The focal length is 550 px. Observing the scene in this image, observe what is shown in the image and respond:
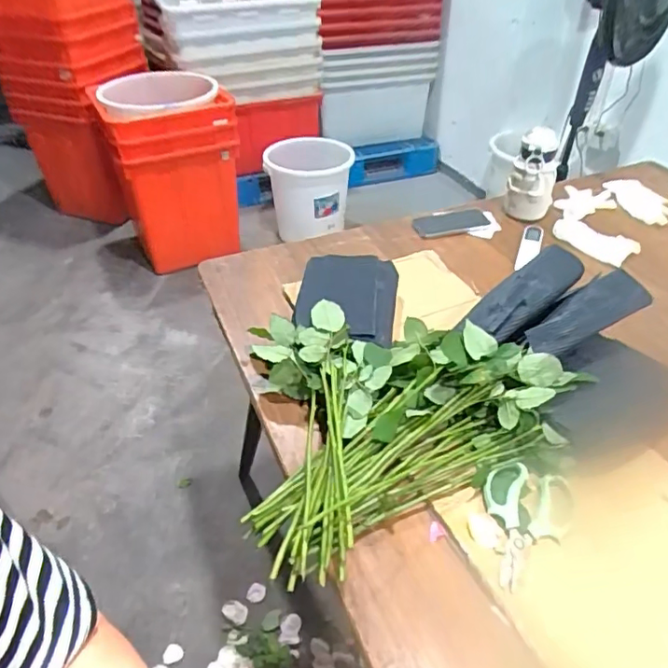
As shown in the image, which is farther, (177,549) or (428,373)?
(177,549)

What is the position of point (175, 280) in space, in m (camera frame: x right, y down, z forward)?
(-0.658, -0.223, 2.282)

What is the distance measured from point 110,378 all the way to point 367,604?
1.675 metres

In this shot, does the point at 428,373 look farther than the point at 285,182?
No

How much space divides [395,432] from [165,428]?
1181 millimetres

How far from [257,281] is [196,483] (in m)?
0.744

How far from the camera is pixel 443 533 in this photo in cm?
62.0

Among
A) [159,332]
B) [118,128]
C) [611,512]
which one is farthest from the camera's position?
[118,128]

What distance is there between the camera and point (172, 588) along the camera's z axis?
1306 millimetres

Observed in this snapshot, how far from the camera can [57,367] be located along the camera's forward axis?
1.929m

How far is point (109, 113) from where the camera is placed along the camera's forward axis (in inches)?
96.70

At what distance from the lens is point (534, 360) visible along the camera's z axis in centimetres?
71.8

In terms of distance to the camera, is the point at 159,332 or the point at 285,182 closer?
the point at 159,332

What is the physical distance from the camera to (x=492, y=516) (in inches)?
24.70

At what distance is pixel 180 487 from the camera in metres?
1.527

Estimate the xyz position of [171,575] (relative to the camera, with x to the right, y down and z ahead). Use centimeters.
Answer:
(-39.8, 58.9, 133.9)

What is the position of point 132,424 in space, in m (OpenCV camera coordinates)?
(-0.656, 0.294, 1.789)

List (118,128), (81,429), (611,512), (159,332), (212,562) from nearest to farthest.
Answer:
(611,512) → (212,562) → (81,429) → (159,332) → (118,128)

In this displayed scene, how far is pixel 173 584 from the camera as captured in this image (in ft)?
4.312

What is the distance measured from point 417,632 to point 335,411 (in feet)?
0.880

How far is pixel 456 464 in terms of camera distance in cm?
67.2

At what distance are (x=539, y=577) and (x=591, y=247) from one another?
3.010 ft

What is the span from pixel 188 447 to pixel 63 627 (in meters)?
1.344
